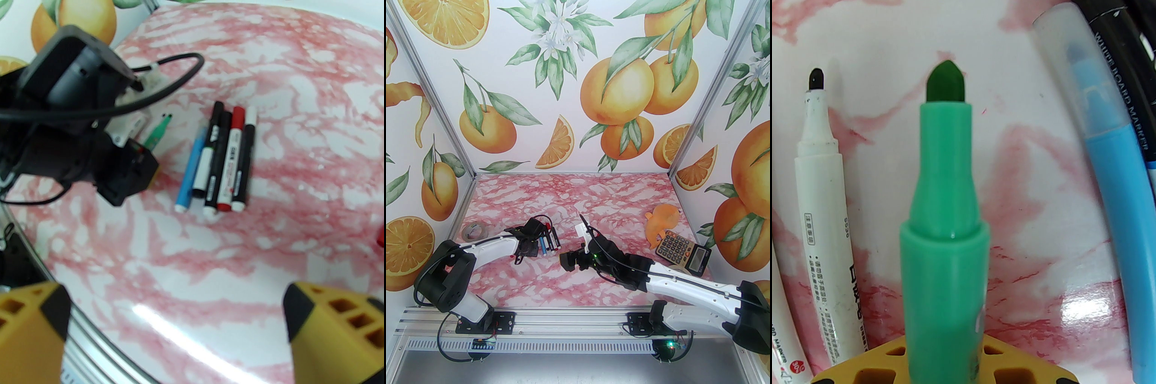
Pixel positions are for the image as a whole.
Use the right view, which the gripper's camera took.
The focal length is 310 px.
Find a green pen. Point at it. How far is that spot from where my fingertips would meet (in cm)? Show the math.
Where the fingertips would meet: pixel (926, 335), depth ≈ 9.2 cm
Green pen: pixel (942, 232), depth ≈ 4.4 cm
Forward = object depth − fingertip depth = 4.4 − 9.2 = -4.8 cm
Right of the fingertips ≈ 0.5 cm
Down from the fingertips ≈ -4.0 cm
Total distance = √(forward² + right² + down²) = √((-4.8)² + 0.5² + (-4.0)²) = 6.3 cm
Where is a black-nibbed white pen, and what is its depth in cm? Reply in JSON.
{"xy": [824, 214], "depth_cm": 8.1}
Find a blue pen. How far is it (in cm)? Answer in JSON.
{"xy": [1120, 214], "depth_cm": 7.1}
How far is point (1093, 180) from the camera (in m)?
0.081
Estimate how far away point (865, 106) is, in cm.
8.8
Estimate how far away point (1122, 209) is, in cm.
7.0
